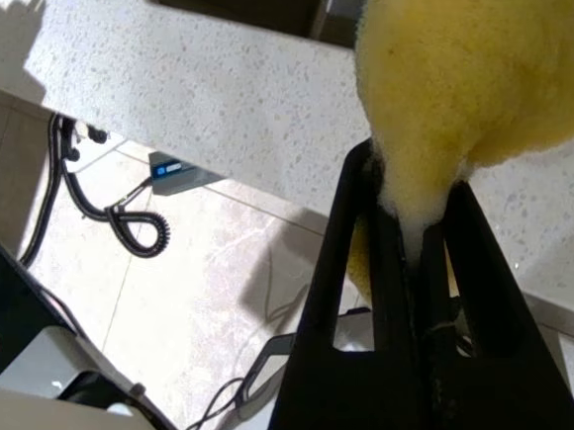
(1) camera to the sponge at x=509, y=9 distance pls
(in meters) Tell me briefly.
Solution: The camera is 0.11 meters from the sponge at x=509, y=9.
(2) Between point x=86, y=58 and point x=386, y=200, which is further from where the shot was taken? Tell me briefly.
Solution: I think point x=86, y=58.
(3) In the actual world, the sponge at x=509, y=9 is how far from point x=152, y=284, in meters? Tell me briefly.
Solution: approx 1.54 meters
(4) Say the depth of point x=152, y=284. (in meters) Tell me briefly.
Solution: 1.59 meters or so.
